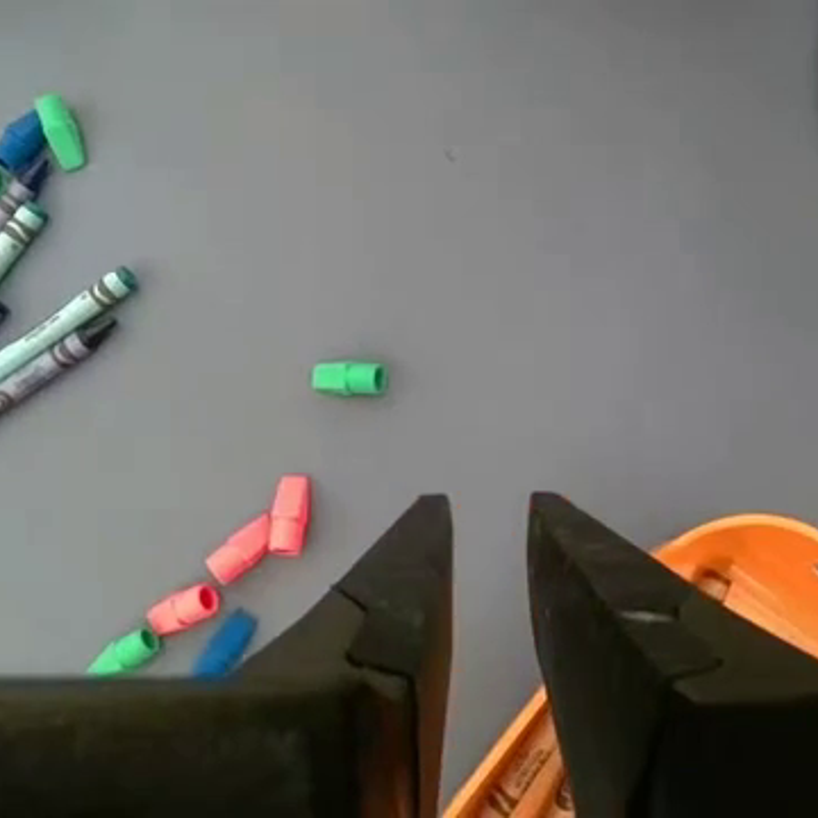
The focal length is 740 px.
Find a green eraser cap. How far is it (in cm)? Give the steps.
Location: (57, 123)
Endpoints: (47, 96), (76, 168)
Size in the image = sqrt((76 - 47)^2 + (168 - 96)^2) = 78 px
Actual size ≈ 2.5 cm
Distance = focal length * actual size / size in the image = 740 * 2.5 / 78 = 23.7 cm
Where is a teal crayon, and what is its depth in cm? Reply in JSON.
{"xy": [114, 287], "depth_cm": 24.8}
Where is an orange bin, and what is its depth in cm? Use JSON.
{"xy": [760, 560], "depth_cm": 20.7}
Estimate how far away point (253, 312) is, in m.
0.25
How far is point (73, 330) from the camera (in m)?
0.25
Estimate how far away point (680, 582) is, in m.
0.07
